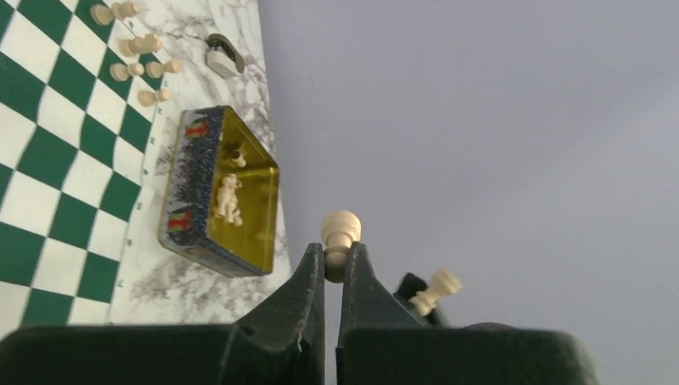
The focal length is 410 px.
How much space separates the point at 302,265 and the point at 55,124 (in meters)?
0.307

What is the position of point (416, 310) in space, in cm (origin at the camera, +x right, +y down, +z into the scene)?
(4.1, 6.3, 21.8)

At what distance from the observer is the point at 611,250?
0.677 m

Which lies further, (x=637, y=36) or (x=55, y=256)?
(x=637, y=36)

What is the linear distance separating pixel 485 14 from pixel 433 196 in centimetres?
32.5

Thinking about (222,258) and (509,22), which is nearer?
(222,258)

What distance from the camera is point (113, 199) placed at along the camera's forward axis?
37.4cm

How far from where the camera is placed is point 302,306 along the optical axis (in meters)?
0.087

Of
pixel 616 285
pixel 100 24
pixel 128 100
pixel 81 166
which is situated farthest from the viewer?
pixel 616 285

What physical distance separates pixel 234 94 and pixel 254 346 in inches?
24.63

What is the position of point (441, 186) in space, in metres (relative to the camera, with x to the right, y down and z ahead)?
(0.185, -0.010, 0.741)

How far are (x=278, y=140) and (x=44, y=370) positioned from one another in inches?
30.86

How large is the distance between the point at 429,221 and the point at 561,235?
0.753 feet

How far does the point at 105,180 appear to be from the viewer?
36.8 centimetres

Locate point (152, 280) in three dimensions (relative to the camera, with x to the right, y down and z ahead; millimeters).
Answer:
(-185, 88, 414)

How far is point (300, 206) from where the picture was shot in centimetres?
80.7

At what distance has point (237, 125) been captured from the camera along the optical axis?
53.7 centimetres

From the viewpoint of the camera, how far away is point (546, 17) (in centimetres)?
66.9

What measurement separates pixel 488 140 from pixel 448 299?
0.301 m

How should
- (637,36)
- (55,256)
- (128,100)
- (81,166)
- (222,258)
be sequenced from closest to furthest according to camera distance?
(55,256), (81,166), (128,100), (222,258), (637,36)

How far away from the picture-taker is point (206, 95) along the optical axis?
54.9cm

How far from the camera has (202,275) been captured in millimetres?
501

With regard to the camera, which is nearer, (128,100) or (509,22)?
(128,100)
